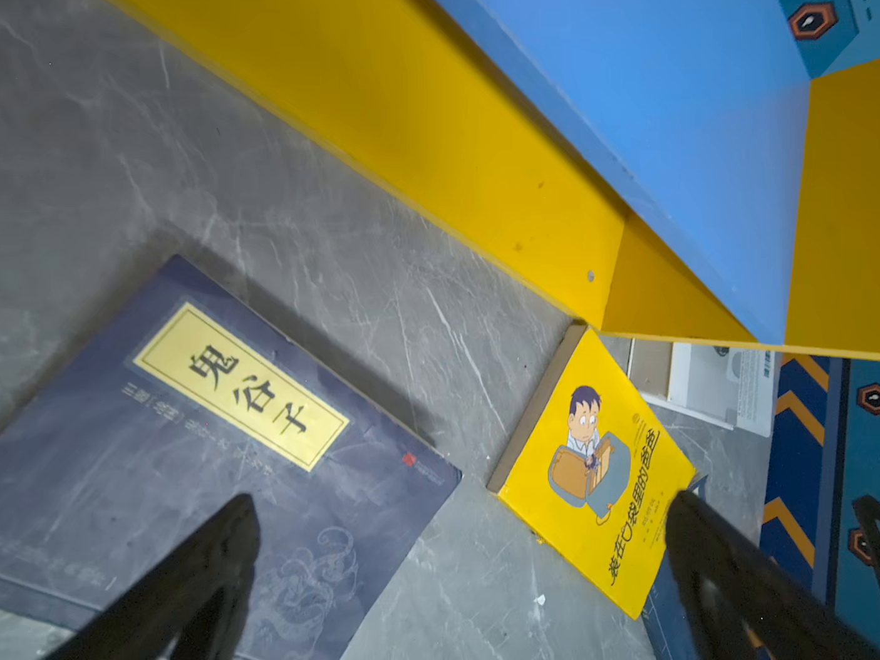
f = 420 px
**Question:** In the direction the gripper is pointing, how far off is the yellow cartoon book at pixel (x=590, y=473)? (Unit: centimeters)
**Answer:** Along the gripper's pointing direction, the yellow cartoon book at pixel (x=590, y=473) lies ahead of the fingertips by 18.2 cm.

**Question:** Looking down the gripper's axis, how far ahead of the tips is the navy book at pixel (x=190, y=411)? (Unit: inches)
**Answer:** Only counting the approach direction, the navy book at pixel (x=190, y=411) is forward of the fingertip plane by 3.3 in.

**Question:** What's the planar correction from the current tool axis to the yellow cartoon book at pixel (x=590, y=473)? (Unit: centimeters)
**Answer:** In the gripper frame, pointing the fingers straight at the yellow cartoon book at pixel (x=590, y=473) calls for a shift of 10.8 cm right and 20.5 cm down.

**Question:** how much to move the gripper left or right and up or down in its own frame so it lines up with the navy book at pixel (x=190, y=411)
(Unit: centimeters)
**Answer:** Aligning the claw with the navy book at pixel (x=190, y=411) in the gripper frame takes 12.1 cm left and 4.7 cm down.

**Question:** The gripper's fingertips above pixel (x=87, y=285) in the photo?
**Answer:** No.

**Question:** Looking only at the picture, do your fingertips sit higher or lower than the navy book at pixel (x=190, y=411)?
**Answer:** In the picture, the fingertips appear lower than the navy book at pixel (x=190, y=411).

